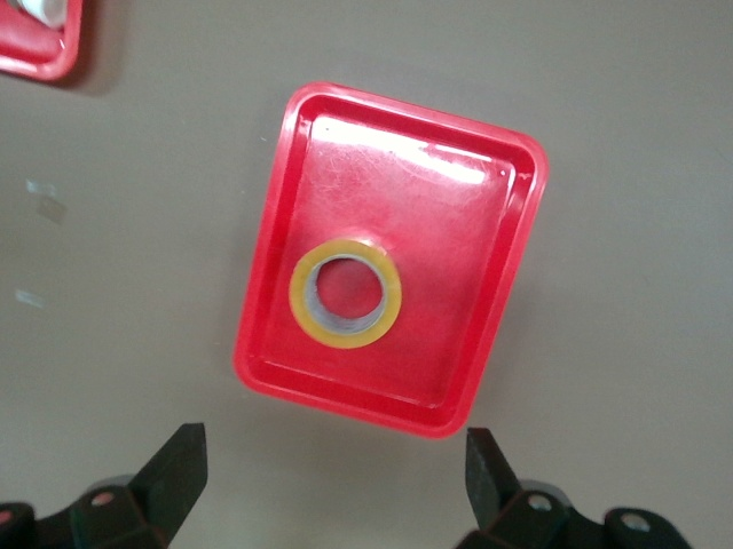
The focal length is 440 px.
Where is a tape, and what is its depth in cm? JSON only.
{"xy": [339, 332], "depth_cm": 47.3}
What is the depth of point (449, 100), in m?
0.448
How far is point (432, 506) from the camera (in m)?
0.533
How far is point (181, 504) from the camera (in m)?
0.131
